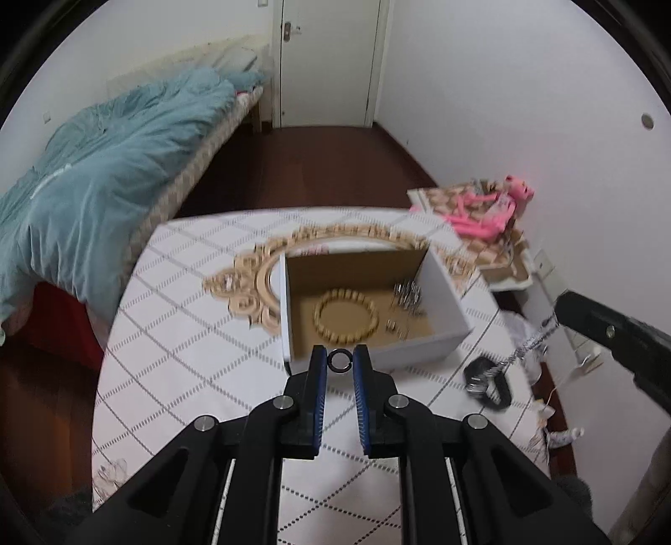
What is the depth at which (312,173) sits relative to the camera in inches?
57.26

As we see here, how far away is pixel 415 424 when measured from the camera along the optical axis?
0.068 meters

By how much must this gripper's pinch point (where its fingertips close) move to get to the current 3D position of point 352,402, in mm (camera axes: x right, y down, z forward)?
(15, 87, 117)

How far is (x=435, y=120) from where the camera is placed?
46.87 inches

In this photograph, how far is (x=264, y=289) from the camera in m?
0.330

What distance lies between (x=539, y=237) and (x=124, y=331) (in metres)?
1.103

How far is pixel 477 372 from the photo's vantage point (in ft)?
0.810

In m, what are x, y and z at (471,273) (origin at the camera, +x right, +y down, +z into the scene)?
(0.218, -0.018, 0.378)

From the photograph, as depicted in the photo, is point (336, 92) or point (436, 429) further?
point (336, 92)

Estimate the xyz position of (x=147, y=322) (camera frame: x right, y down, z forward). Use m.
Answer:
(-0.257, 0.051, 0.277)

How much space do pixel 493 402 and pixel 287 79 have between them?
2456mm

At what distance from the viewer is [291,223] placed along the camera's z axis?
1.375 ft

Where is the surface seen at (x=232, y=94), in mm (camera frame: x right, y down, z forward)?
(-503, -912, 901)

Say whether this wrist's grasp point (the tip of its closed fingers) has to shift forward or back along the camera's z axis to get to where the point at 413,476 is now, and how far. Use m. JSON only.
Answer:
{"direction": "back", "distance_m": 0.082}

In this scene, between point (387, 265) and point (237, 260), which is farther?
point (237, 260)

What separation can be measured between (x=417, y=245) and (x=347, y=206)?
907mm

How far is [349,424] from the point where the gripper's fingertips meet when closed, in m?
0.147

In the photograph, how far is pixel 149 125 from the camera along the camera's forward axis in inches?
18.87

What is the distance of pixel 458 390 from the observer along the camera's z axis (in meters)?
0.259

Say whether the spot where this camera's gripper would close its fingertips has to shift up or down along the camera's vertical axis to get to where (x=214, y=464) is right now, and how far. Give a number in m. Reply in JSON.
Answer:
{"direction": "down", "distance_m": 0.018}

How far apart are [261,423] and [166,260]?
386 mm

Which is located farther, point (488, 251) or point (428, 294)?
point (488, 251)

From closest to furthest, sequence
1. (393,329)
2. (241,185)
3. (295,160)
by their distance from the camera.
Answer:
(393,329) < (241,185) < (295,160)

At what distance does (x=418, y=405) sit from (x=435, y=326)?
245 millimetres

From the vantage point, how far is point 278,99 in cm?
180.4

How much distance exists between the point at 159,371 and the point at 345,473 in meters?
0.236

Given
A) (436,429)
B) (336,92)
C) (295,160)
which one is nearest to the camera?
(436,429)
